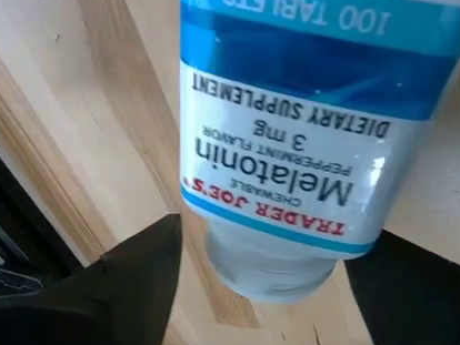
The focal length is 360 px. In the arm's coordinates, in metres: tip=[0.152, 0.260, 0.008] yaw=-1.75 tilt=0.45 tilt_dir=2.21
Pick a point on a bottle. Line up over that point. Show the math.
Bottle: pixel (326, 49)
Spot straight below the gripper: (268, 232)
Error right in the image ≈ 0.010 m
Error up in the image ≈ 0.064 m
Image right, in the arm's axes = (cos(yaw), sin(yaw)) = (cos(-1.75), sin(-1.75)) = (-0.178, -0.984)
Image up, in the arm's axes = (-sin(yaw), cos(yaw)) = (0.984, -0.178)
Move = error right × image right + error up × image up = 0.010 × (-0.178, -0.984) + 0.064 × (0.984, -0.178) = (0.061, -0.021) m
Target = tip + move = (0.152, 0.260) + (0.061, -0.021) = (0.213, 0.239) m
Distance to move = √(0.061² + (-0.021)²) = 0.065 m
Lined up before moving (within 0.02 m)? 0.065 ≥ 0.02, so no
